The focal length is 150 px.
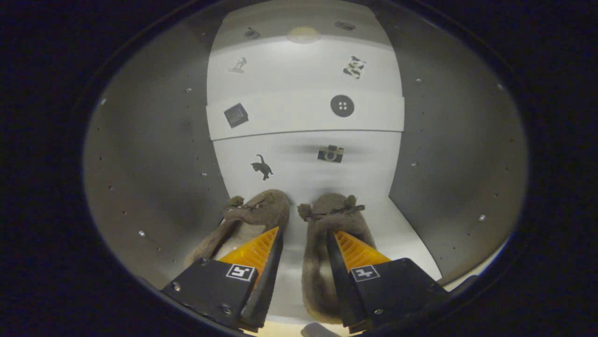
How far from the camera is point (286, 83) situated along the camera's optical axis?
0.623ft

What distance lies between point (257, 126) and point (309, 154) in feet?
0.32

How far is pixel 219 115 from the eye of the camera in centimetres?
20.3

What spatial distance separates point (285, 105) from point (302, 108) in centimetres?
2.7

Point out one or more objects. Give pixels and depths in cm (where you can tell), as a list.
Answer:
- cabinet [154,154]
- white back wall [303,117]: 21.4 cm
- dark square [236,115]: 20.7 cm
- button [342,106]: 20.7 cm
- cat [262,167]: 24.7 cm

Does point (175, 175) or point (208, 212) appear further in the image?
point (208, 212)

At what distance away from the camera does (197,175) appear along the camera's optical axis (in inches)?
7.25

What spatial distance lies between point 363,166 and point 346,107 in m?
0.12

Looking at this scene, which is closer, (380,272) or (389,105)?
(380,272)

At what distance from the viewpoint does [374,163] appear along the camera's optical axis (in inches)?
9.80

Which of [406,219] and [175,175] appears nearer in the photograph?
[175,175]

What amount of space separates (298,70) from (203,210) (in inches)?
11.33

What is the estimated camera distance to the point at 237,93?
192 mm

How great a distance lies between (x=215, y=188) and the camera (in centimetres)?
23.1

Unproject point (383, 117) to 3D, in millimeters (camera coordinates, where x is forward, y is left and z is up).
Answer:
(213, -135, 103)

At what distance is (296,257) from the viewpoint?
163mm

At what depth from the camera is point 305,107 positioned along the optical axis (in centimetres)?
20.7

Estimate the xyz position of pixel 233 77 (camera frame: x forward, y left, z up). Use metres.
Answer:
(0.179, 0.113, 0.172)
